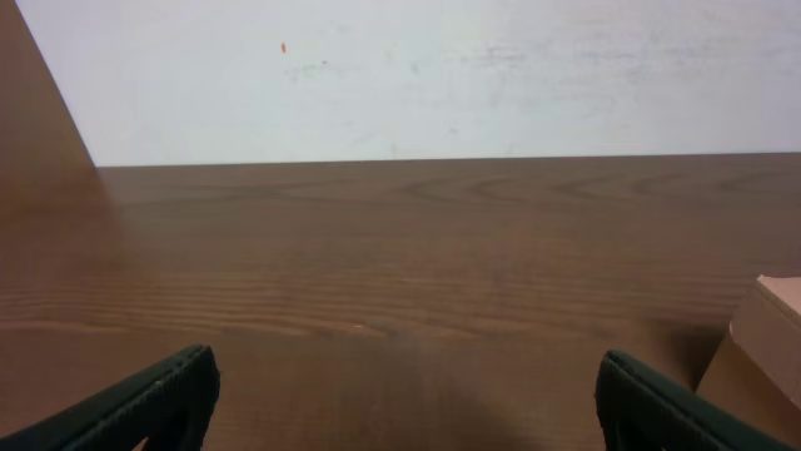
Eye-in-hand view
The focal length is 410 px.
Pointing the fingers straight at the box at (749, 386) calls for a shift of 19.2 cm right and 10.6 cm down.
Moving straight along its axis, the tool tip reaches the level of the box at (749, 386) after 9.1 cm.
